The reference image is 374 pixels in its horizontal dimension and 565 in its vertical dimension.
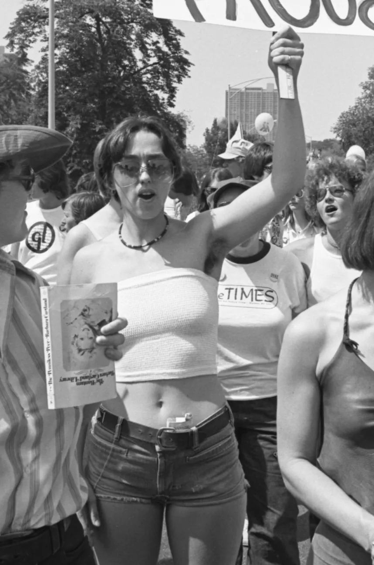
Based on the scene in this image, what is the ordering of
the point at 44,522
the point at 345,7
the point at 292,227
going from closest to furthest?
the point at 44,522 → the point at 345,7 → the point at 292,227

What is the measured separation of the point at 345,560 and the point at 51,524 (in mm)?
735

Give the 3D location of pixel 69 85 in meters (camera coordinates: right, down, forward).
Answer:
(-3.22, -5.39, 22.14)

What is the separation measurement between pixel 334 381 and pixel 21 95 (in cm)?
2517

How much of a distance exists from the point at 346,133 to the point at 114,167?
5169 cm

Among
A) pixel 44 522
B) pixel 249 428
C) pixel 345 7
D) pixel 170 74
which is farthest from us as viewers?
pixel 170 74

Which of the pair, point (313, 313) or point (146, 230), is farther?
point (146, 230)

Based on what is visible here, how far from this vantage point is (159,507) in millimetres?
2634

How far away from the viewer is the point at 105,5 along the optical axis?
72.3ft

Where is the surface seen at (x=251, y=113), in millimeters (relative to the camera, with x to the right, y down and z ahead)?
(642, -1671, 7969)

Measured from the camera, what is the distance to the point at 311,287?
4251 millimetres

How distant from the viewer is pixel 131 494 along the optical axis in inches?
102

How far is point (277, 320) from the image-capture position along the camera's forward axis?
385cm

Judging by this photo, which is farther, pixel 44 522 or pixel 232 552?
pixel 232 552

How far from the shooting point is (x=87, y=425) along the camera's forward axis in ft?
7.81

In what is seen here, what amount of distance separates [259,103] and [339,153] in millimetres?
2415

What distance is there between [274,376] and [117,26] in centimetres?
1967

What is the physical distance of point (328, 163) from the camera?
4.52 metres

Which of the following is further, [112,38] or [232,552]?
[112,38]

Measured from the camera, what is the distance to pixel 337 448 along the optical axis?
6.99 feet

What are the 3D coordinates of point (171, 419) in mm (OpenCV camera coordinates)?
(-46, 426, 2607)

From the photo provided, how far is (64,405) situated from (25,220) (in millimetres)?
445

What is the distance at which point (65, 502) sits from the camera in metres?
1.98
